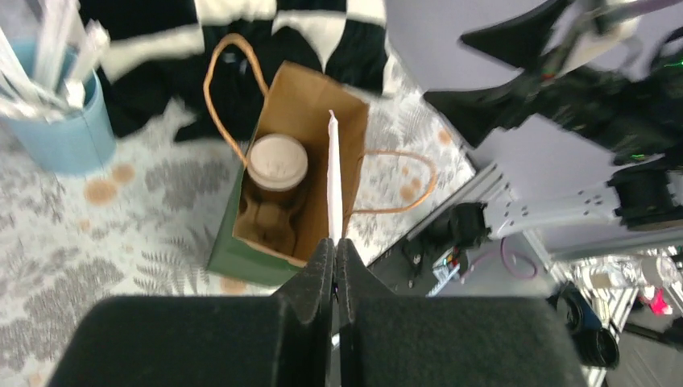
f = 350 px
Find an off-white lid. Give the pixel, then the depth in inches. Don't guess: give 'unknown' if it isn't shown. <277, 161>, 20 inches
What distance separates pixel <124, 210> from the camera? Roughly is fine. 20 inches
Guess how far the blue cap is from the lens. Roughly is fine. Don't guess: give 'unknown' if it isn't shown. unknown
